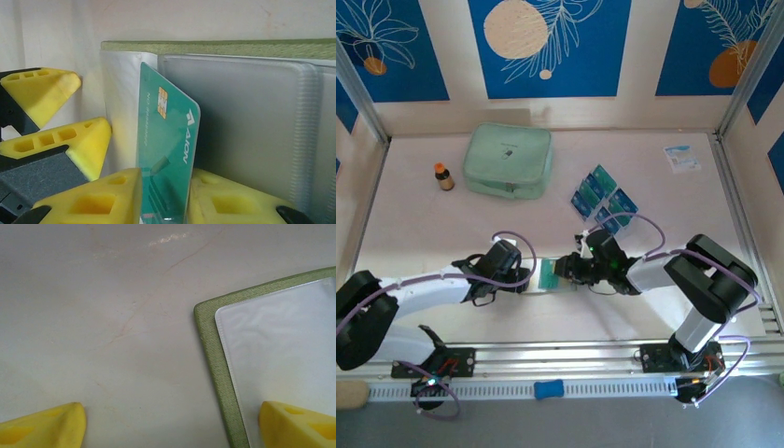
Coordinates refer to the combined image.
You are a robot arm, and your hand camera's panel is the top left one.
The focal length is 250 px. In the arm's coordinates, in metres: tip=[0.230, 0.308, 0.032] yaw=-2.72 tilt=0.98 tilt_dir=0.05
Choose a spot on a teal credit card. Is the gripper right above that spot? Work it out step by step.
Teal credit card: pixel (166, 154)
Going straight down, the gripper lands at: (165, 179)
Error right in the image ≈ -0.001 m
Error up in the image ≈ 0.009 m
Image right, in the arm's axes = (cos(yaw), sin(yaw)) = (cos(-2.72), sin(-2.72)) = (-0.912, -0.409)
Image up, in the arm's axes = (-sin(yaw), cos(yaw)) = (0.409, -0.912)
Move = error right × image right + error up × image up = -0.001 × (-0.912, -0.409) + 0.009 × (0.409, -0.912) = (0.005, -0.008) m
Target = tip + move = (0.230, 0.308) + (0.005, -0.008) = (0.235, 0.300) m
Length of the move = √(0.005² + (-0.008)²) = 0.009 m
Lined up (within 0.02 m)? 0.009 < 0.02, so yes
